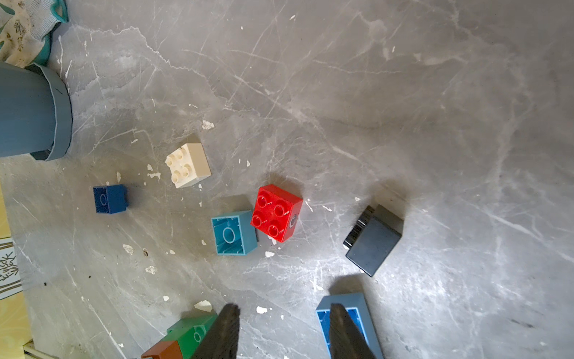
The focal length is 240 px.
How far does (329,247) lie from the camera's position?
0.197 m

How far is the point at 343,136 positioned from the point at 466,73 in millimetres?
79

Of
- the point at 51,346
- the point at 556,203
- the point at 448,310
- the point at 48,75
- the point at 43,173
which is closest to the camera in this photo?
the point at 556,203

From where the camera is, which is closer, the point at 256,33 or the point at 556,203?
the point at 556,203

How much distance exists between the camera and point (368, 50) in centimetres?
17.1

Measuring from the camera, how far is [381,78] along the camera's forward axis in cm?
17.0

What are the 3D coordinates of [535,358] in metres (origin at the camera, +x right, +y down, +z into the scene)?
(0.145, 0.098, 0.149)

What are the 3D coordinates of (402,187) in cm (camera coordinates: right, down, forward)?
(7.8, 0.5, 17.0)

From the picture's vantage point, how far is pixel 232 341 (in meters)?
0.085

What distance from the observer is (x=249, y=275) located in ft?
0.770

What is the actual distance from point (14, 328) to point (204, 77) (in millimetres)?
731

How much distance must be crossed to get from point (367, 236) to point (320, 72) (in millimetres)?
116

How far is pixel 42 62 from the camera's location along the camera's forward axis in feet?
1.168

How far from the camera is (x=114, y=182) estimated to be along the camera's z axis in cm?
31.9

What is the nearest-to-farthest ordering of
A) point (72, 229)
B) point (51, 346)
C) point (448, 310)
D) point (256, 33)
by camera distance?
point (448, 310), point (256, 33), point (72, 229), point (51, 346)

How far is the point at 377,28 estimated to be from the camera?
168 millimetres

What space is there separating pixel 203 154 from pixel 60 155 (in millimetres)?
289

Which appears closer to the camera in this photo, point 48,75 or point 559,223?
point 559,223

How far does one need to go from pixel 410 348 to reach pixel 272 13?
258 mm

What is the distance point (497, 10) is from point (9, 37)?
600 mm

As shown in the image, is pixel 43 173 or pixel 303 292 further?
pixel 43 173

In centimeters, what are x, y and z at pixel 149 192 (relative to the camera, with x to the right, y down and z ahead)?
(-16.5, 1.4, 28.9)

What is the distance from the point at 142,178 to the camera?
0.292 meters
